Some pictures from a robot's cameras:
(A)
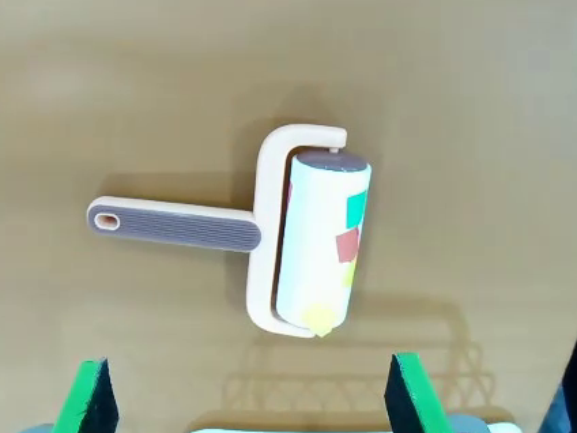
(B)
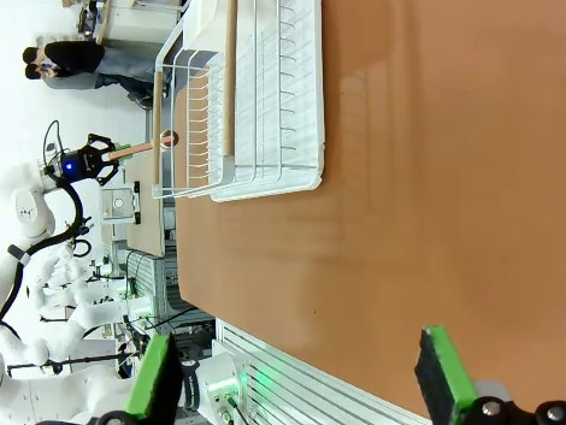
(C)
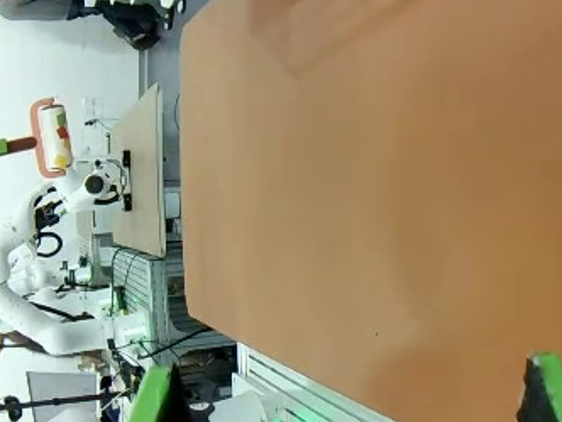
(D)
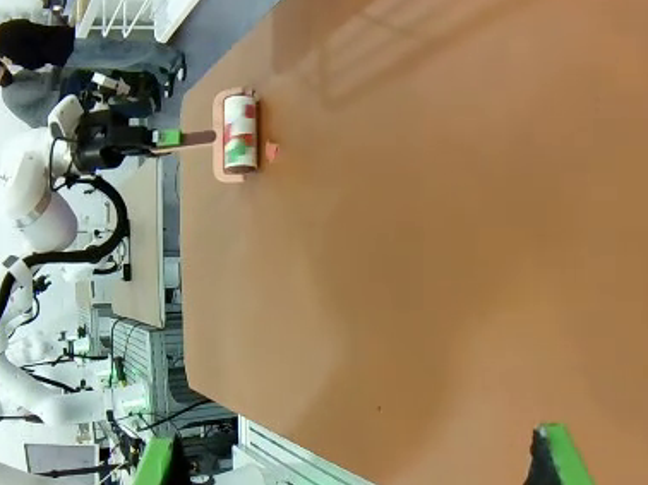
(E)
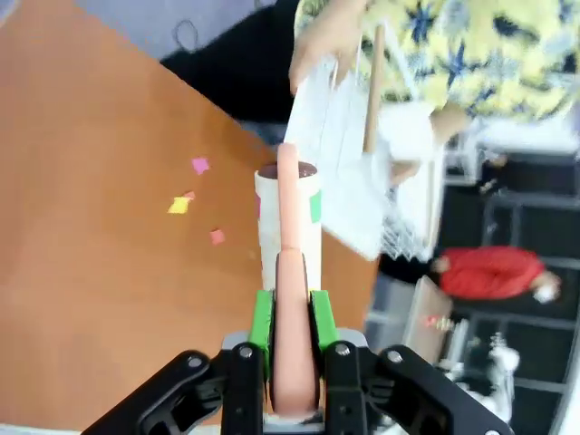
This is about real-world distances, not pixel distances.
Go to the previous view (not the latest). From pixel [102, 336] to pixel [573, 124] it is two hundred fifty-eight centimetres.
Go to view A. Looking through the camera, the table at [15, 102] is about twenty-eight centimetres away.
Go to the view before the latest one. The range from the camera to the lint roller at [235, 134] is ninety-one centimetres.
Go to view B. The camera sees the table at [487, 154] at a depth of thirty-seven centimetres.
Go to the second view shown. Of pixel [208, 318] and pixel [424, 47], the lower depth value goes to pixel [424, 47].
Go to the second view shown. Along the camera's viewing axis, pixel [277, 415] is ninety-two centimetres out.
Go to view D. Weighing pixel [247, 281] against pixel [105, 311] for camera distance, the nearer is pixel [247, 281].
